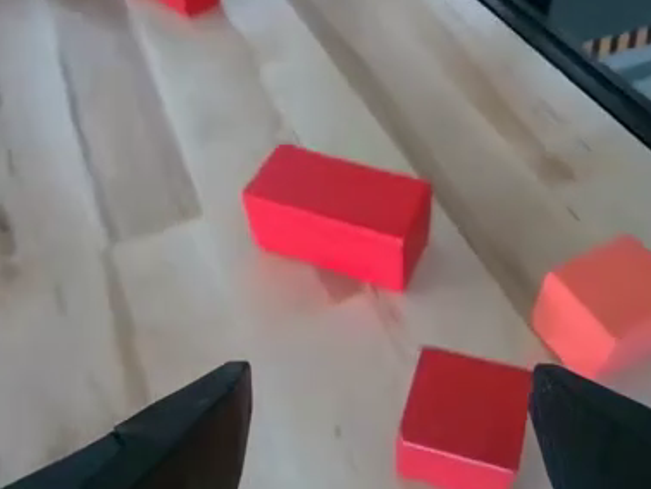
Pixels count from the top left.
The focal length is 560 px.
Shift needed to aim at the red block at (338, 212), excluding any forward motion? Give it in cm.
Go 1.5cm left and 1.7cm up.
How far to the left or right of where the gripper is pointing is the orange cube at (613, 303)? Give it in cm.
It's 6.4cm right.
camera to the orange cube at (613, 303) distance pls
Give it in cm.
Roughly 15.8cm from the viewpoint.
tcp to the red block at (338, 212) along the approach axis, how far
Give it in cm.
Around 8.8cm forward.
